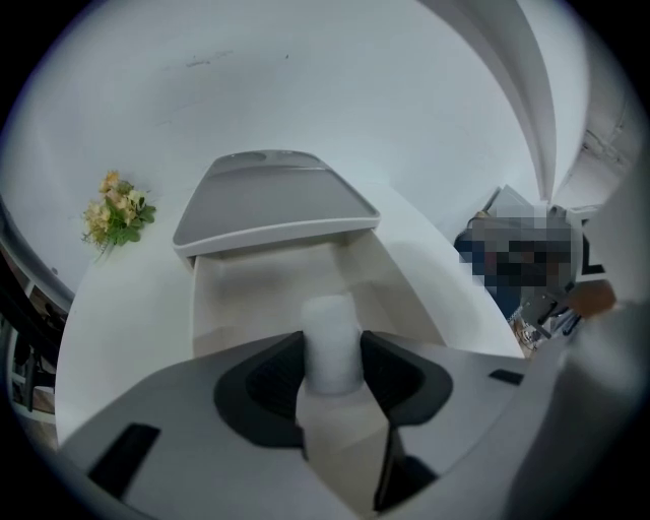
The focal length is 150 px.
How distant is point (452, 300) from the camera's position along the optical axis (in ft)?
0.66

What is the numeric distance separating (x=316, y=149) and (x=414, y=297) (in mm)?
384

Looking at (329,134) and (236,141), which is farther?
(329,134)

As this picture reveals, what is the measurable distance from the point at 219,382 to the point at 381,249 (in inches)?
6.07

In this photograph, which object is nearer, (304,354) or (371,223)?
(304,354)

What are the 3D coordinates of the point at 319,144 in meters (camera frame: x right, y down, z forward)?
(-0.020, -0.282, 0.322)

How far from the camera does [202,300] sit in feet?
0.30

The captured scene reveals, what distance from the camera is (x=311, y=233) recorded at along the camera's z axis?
0.13m

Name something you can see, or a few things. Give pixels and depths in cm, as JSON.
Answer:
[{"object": "grey lid", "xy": [274, 198], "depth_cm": 14.7}, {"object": "open box", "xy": [219, 295], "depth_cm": 13.3}]

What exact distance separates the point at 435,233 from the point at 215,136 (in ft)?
1.79

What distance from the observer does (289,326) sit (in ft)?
0.44

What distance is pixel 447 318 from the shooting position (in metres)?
0.18

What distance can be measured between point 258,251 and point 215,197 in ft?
0.25

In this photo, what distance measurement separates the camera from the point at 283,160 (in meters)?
0.22

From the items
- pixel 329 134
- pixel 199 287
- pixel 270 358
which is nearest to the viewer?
pixel 270 358

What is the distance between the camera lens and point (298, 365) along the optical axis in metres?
0.08

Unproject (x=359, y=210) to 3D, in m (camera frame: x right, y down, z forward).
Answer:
(0.033, -0.052, 0.156)

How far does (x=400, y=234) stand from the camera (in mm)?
286
